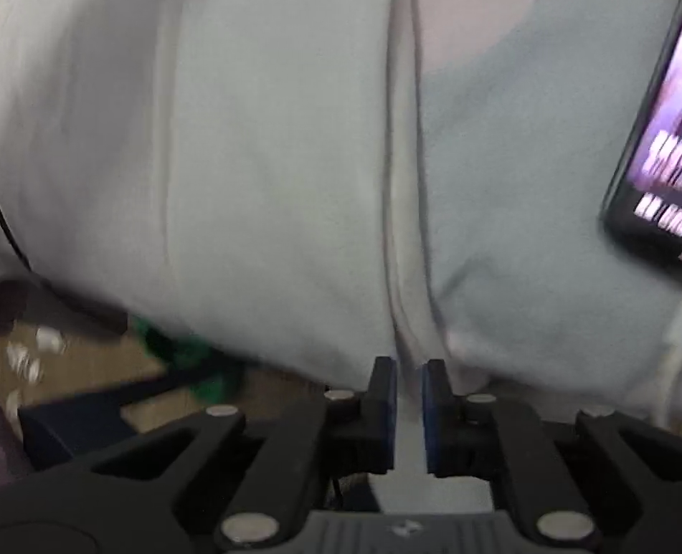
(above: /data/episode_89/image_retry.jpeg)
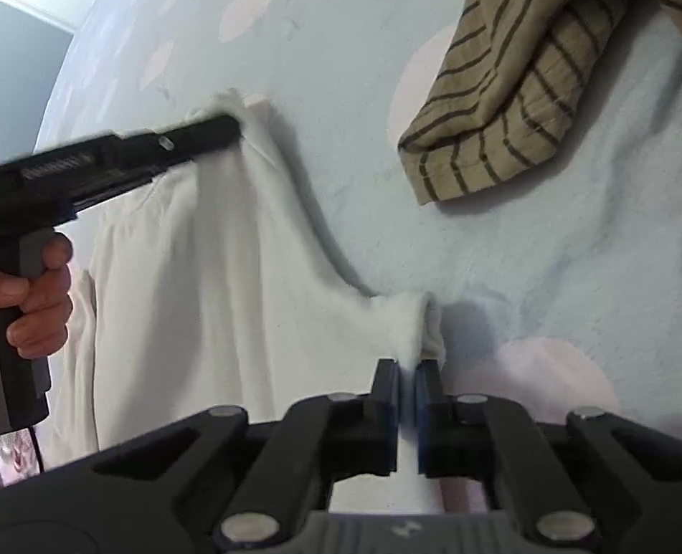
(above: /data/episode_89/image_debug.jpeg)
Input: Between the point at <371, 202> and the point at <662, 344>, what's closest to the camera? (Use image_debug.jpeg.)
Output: The point at <662, 344>.
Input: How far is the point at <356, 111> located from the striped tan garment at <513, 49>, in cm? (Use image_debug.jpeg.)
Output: 11.2 centimeters.
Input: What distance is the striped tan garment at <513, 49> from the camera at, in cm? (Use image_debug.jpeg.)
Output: 15.6 centimeters.
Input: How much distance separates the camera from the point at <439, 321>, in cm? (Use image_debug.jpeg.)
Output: 18.6 centimeters.
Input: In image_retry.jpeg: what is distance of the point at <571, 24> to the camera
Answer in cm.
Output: 13.3 centimeters.
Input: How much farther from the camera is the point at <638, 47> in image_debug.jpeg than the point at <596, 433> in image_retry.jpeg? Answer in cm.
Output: 7.1 centimeters.
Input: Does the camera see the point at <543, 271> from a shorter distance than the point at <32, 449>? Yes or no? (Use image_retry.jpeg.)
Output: Yes.
